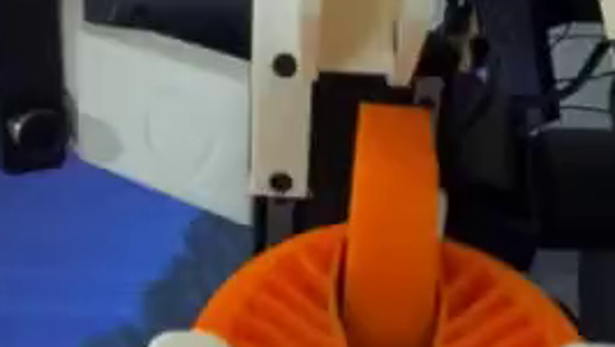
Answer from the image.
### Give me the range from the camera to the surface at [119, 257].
291.7 cm

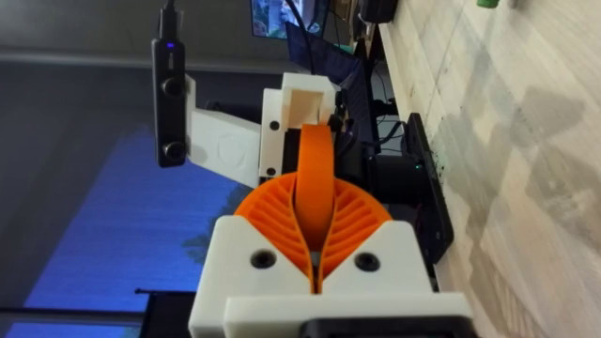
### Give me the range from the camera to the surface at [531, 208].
24.0 cm

